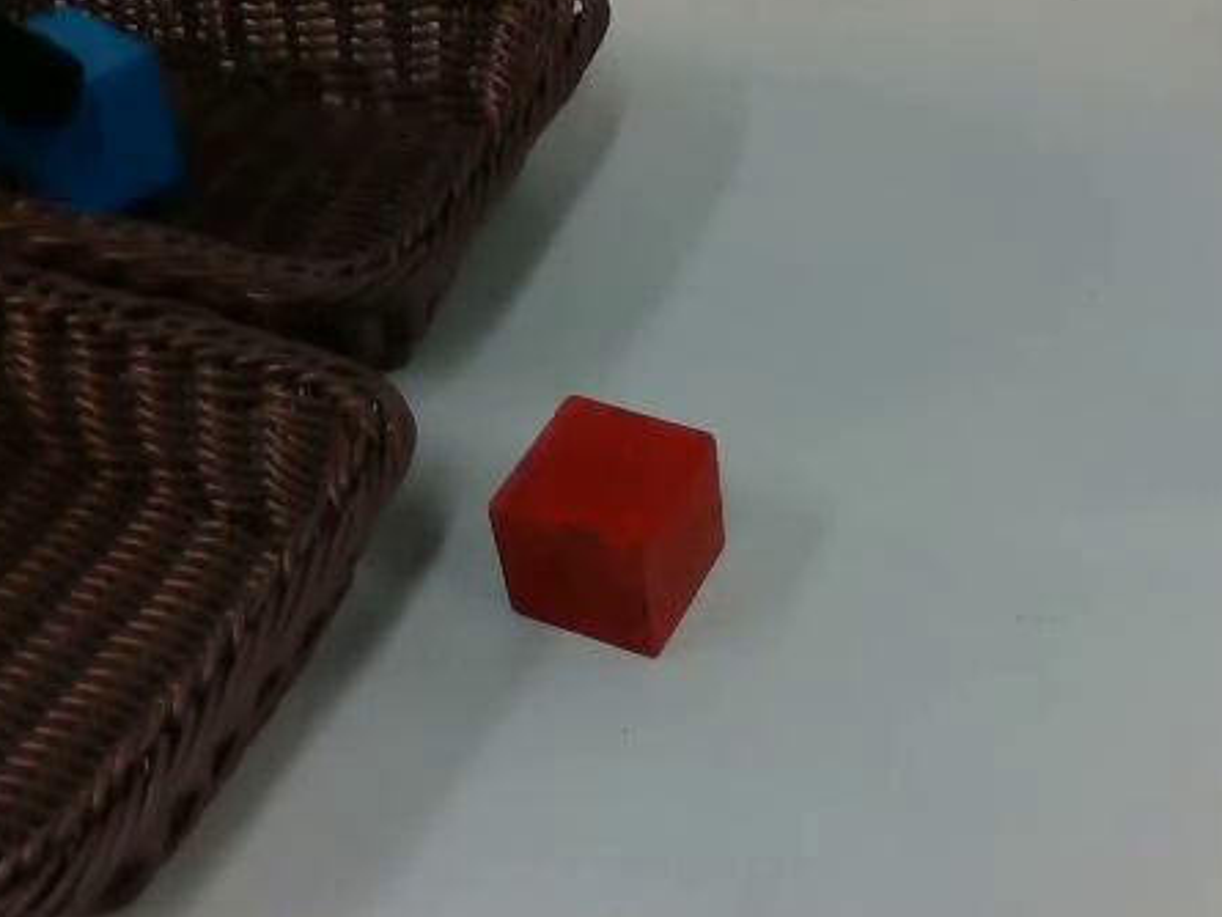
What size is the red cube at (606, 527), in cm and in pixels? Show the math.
Real size ≈ 6.6 cm
Endpoints: (573, 630), (644, 416)
Apparent size = √((644 - 573)² + (630 - 416)²) = 225 px
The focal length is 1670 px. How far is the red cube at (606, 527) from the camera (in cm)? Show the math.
Distance from the camera = focal length × real size / apparent size = 1670 × 6.6 / 225 = 49.0 cm
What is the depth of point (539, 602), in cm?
49.2
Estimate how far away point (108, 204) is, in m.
0.587
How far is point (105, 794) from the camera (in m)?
0.391
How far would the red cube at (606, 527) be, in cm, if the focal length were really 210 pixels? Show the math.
Distance from the camera = focal length × real size / apparent size = 210 × 6.6 / 225 = 6.2 cm
